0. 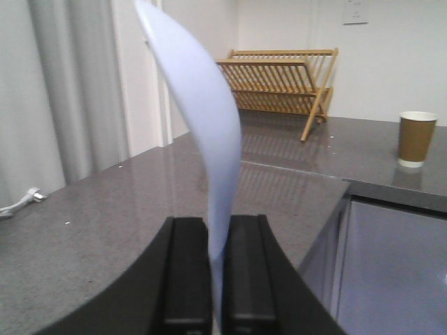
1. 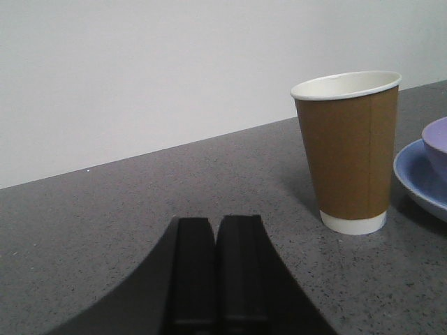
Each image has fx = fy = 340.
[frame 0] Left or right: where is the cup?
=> right
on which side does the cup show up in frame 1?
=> right
